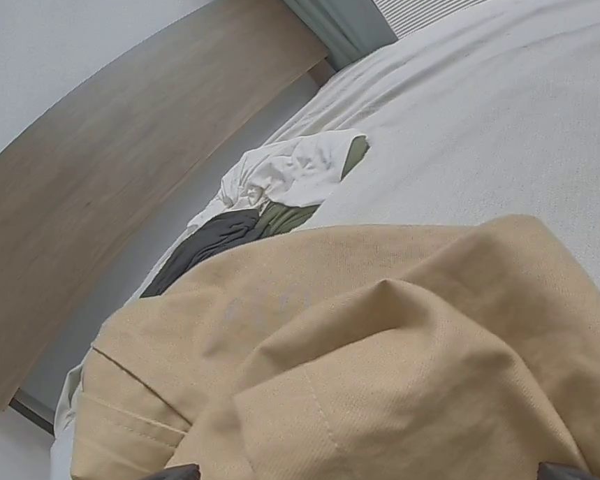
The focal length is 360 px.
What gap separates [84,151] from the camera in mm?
871

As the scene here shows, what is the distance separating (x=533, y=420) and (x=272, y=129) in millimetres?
1237

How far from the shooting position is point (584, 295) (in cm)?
7.8

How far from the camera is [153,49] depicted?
39.14 inches

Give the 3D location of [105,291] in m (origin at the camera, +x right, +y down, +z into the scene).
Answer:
(-0.500, 0.119, 0.880)

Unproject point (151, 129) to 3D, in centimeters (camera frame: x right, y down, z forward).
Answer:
(-40.8, -30.2, 96.6)

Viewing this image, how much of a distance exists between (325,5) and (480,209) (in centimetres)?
123.5

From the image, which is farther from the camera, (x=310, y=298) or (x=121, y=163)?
(x=121, y=163)

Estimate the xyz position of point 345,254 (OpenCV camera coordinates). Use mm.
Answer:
(24, 8, 194)

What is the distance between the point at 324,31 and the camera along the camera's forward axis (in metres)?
1.249

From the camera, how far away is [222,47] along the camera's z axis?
111.0 centimetres

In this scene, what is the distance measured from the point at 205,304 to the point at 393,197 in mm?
185

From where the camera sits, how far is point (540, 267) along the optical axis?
0.088m

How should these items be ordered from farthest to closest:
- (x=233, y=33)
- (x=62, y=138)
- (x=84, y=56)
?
1. (x=233, y=33)
2. (x=84, y=56)
3. (x=62, y=138)

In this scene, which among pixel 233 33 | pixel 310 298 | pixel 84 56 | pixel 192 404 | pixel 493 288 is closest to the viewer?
pixel 493 288

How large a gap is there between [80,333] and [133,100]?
2.029 feet

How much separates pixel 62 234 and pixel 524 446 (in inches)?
38.56

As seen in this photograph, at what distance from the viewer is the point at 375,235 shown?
0.620 ft

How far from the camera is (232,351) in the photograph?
7.39 inches

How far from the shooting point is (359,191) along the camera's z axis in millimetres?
372

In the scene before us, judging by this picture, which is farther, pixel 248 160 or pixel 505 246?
pixel 248 160

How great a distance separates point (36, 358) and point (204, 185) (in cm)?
62.8
